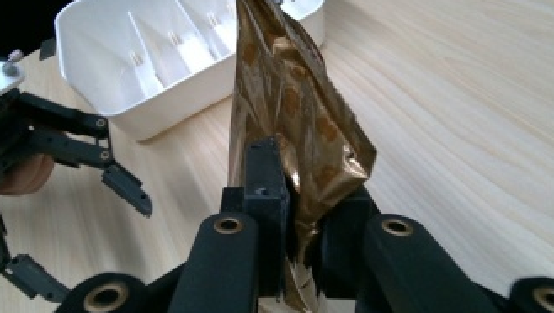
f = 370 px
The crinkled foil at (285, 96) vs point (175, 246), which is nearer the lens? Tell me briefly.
The closer one is the crinkled foil at (285, 96).
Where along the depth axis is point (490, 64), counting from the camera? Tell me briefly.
30.6 centimeters or so.
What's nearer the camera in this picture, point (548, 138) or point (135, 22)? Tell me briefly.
Point (548, 138), by the look of it.
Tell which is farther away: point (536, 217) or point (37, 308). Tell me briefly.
Farther: point (37, 308)
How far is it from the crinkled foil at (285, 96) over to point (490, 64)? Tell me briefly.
Around 28.3 centimeters.
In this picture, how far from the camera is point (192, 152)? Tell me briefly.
32.2 centimeters.
